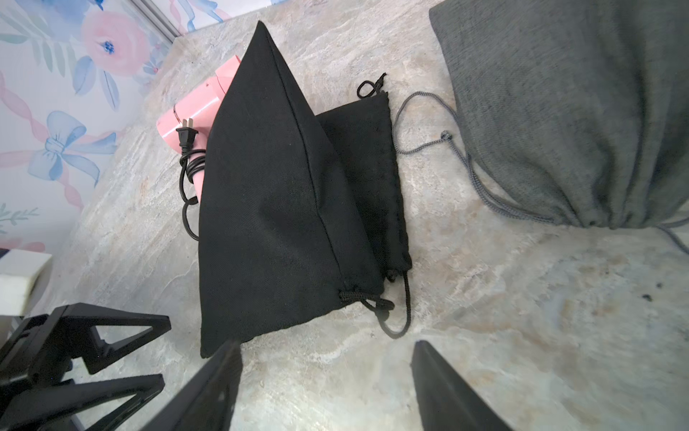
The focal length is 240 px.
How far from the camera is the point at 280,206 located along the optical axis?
232 mm

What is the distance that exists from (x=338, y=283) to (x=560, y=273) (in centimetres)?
18.4

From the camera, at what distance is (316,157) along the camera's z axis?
225 millimetres

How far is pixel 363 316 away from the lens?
0.807ft

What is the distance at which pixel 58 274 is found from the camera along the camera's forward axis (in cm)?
52.3

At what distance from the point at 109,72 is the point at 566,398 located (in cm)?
94.9

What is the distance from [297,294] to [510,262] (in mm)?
195

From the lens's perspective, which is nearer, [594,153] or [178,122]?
[594,153]

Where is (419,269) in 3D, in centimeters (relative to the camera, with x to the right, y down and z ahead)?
(8.9, 5.0, 24.0)

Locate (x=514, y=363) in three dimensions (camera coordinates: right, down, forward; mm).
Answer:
(147, 109, 191)

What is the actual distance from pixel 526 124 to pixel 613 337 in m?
0.157

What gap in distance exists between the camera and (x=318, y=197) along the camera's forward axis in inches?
8.83

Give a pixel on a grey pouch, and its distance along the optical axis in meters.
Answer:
(559, 111), 0.177 meters

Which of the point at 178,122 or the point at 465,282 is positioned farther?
the point at 178,122

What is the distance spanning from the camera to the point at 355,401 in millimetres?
225

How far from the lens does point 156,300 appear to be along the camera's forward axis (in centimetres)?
37.2

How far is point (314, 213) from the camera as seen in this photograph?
229 mm

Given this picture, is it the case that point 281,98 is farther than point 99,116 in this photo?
No
